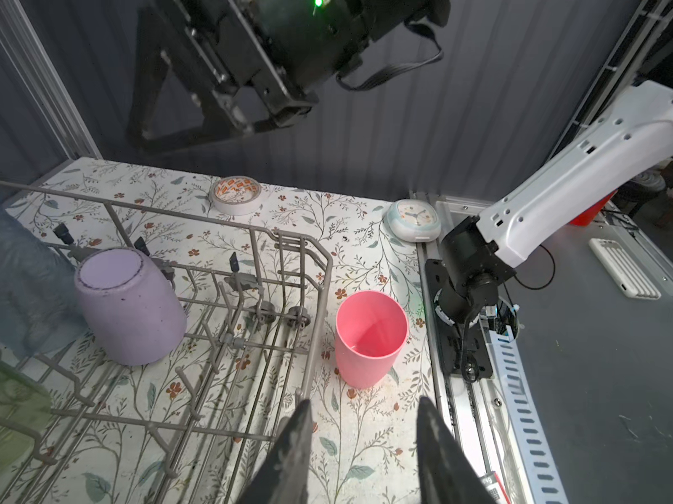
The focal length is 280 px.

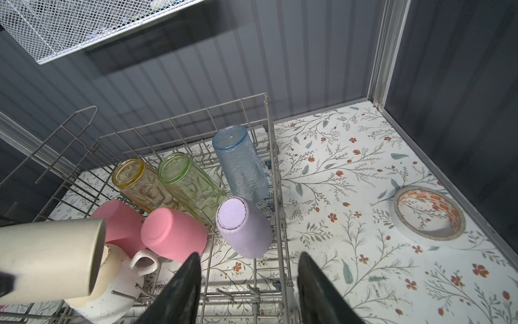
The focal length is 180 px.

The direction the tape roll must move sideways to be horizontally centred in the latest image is left.
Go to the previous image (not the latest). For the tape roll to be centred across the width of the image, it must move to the right.
